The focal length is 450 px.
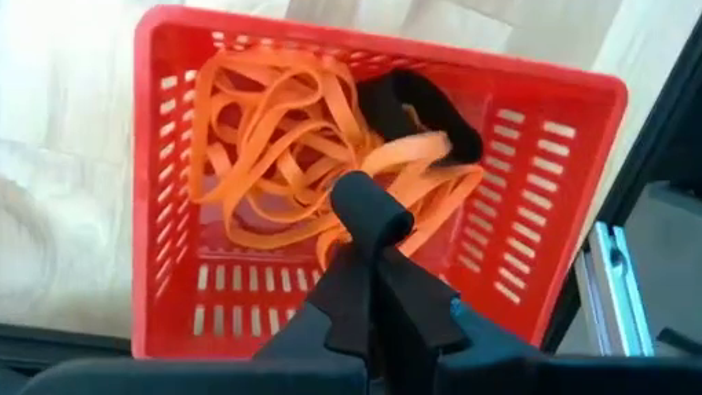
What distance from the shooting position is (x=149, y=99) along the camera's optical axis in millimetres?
113

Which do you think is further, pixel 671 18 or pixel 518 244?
pixel 671 18

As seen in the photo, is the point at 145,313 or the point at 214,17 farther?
the point at 145,313

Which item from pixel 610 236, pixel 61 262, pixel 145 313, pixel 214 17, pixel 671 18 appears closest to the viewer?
pixel 214 17

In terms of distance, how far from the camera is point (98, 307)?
190mm

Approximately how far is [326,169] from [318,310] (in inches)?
4.28

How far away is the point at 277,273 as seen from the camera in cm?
20.3

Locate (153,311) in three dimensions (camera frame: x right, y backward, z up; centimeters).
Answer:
(-6.4, -14.1, -3.7)

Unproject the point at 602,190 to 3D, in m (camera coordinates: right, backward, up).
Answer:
(0.129, -0.237, 0.004)

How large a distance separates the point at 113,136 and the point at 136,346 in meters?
0.08

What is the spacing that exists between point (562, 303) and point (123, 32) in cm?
25.0

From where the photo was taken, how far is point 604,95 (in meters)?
0.15

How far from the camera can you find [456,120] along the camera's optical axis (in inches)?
6.87

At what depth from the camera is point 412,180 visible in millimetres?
175

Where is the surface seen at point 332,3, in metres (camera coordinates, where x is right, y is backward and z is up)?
(-0.007, -0.170, 0.075)

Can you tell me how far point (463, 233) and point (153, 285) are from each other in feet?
0.46

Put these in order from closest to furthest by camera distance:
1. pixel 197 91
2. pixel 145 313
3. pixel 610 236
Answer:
pixel 145 313 < pixel 197 91 < pixel 610 236

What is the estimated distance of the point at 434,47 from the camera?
0.13 meters

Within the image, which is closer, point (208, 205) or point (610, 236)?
point (208, 205)

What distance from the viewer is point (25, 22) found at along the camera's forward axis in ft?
0.48

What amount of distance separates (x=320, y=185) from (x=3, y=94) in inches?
4.74

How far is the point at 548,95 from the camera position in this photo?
0.17 m

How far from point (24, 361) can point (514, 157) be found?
0.22m
